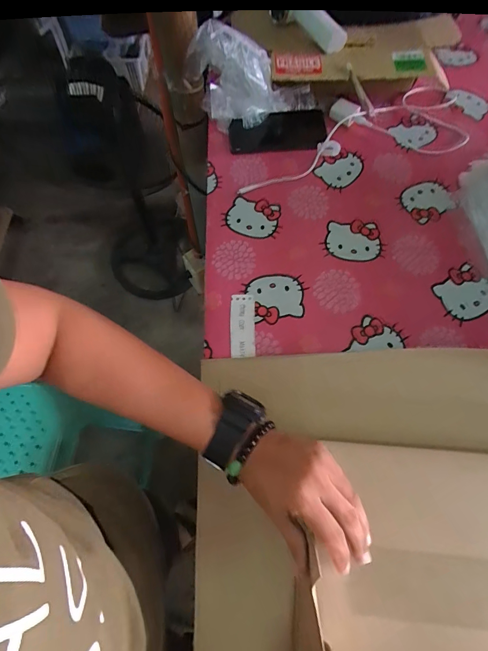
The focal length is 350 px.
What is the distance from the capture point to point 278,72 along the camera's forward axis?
571 millimetres

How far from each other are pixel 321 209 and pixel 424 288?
189 millimetres

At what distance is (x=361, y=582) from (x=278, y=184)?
0.509 metres

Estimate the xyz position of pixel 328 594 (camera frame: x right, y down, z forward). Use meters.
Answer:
(0.068, 0.216, 0.284)

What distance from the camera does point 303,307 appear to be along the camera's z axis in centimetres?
47.6

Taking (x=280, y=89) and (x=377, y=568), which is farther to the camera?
(x=280, y=89)

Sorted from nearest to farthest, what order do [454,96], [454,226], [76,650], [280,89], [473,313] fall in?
1. [76,650]
2. [473,313]
3. [454,226]
4. [280,89]
5. [454,96]

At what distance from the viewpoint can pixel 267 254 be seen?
1.669ft

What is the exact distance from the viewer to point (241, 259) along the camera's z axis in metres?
0.507

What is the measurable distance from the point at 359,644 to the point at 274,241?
0.446 meters

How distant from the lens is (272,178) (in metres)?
0.558

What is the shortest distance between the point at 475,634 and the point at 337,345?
0.284m

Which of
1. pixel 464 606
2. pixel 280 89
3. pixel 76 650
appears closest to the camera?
pixel 76 650

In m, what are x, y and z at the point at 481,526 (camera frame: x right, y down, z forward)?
(0.204, 0.172, 0.304)

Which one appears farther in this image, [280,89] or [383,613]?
[280,89]

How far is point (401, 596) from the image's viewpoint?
11.27 inches

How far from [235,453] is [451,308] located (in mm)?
351

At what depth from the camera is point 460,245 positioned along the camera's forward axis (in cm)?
50.3

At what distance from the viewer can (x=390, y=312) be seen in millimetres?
462

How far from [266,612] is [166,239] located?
1.293 meters

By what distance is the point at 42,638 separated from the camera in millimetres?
155

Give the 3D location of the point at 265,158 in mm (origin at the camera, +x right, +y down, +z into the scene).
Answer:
(35, -271, 577)

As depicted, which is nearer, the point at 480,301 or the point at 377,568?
the point at 377,568
